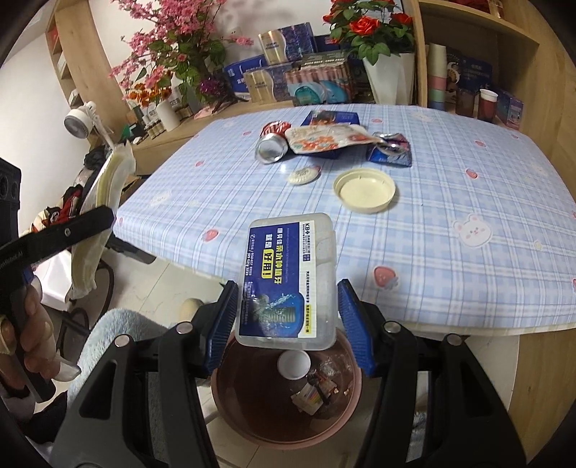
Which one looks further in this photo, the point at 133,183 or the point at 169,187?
the point at 133,183

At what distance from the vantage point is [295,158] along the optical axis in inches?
16.49

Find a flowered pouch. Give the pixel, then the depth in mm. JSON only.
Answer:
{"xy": [323, 138], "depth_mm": 357}

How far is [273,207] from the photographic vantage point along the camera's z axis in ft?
1.110

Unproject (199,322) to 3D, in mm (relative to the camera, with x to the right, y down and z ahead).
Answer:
(-36, 37, 80)

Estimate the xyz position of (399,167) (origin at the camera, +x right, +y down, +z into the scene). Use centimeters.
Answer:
(18.8, -10.8, 33.4)

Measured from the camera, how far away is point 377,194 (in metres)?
0.300

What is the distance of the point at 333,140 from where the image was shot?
0.345 metres

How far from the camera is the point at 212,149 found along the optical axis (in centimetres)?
56.7

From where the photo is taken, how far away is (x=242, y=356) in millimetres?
407

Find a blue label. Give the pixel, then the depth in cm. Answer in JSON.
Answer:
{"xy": [288, 277], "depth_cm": 11.3}

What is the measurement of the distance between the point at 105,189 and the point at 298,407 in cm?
59.1

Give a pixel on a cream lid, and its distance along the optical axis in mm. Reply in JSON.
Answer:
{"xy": [364, 189], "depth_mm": 315}

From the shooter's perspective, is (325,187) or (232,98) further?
(232,98)

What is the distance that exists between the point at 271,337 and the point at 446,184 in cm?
34.1

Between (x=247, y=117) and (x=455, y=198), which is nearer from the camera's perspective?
(x=455, y=198)

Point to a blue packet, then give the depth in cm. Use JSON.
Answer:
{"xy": [391, 152], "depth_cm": 31.4}

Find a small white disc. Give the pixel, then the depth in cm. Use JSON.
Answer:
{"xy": [304, 174], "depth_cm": 35.4}

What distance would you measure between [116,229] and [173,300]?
19.23 inches

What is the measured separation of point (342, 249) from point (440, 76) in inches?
24.18

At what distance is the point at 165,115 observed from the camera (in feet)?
3.373

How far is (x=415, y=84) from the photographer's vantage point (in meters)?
0.504

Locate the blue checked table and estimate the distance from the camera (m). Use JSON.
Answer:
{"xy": [468, 180], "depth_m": 0.276}
